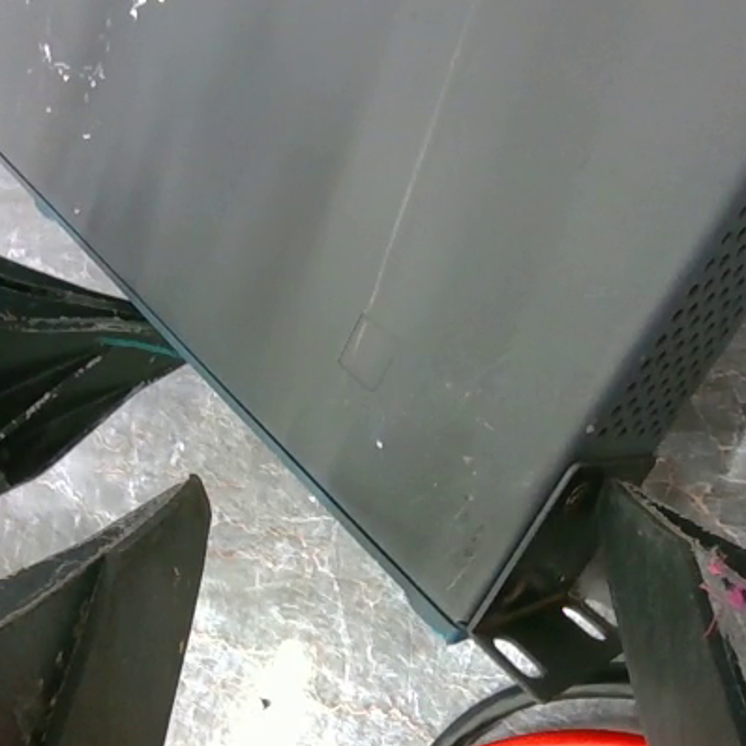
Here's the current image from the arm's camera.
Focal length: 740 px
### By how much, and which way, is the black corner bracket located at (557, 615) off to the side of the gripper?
3.5cm right.

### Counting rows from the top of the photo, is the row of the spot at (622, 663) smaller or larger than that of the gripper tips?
Larger.

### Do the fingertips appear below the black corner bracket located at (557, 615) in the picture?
No.

